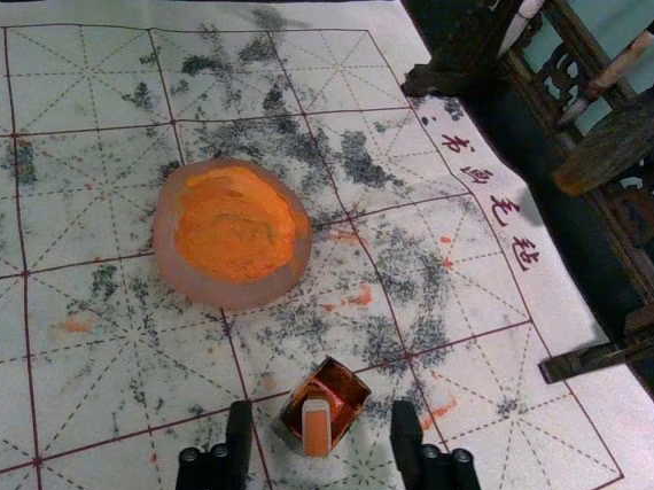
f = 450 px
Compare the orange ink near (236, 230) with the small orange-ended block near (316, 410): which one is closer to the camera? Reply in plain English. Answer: Weighing the orange ink near (236, 230) against the small orange-ended block near (316, 410) for camera distance, the nearer is the small orange-ended block.
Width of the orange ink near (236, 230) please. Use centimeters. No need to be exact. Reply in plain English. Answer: From the image, the width of the orange ink near (236, 230) is estimated at 7 centimeters.
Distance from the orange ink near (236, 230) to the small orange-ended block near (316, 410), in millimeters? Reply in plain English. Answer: Going straight from the small orange-ended block near (316, 410) to the orange ink near (236, 230) covers 127 millimeters.
